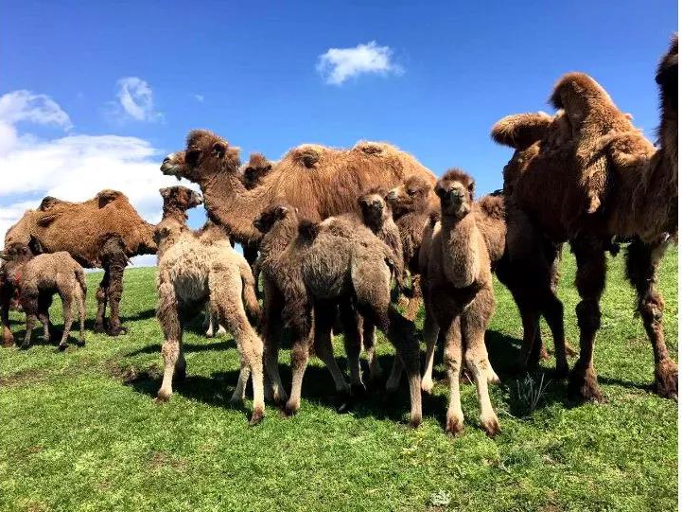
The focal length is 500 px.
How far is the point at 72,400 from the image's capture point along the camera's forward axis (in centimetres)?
749

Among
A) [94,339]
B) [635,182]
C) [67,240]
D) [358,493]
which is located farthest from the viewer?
[67,240]

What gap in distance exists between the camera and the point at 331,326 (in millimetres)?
7105

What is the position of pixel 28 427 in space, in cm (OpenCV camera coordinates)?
(-410, 225, 654)

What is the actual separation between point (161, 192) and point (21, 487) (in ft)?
15.9

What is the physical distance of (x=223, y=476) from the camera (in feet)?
16.3

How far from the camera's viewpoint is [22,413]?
23.3 feet

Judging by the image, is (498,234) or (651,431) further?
(498,234)

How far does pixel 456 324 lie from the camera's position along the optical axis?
18.9 feet

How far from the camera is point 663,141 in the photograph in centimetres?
465

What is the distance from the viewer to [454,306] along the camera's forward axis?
5.70 meters

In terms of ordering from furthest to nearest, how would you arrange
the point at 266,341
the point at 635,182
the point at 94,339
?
the point at 94,339 → the point at 266,341 → the point at 635,182

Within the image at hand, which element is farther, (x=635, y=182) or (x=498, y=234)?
(x=498, y=234)

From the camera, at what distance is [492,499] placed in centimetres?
432

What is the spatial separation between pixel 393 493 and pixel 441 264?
2.42 meters

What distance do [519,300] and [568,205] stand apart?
1.75 metres

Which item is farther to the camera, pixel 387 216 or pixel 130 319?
pixel 130 319

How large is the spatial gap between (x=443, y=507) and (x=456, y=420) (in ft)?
4.45

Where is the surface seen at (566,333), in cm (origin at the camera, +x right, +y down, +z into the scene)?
(420, 145, 935)

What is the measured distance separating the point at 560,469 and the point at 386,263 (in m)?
2.96

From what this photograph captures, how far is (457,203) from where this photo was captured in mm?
5074

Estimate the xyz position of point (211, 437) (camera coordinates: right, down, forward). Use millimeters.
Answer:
(-1511, 2117, 5814)

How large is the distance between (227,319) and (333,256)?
170 centimetres
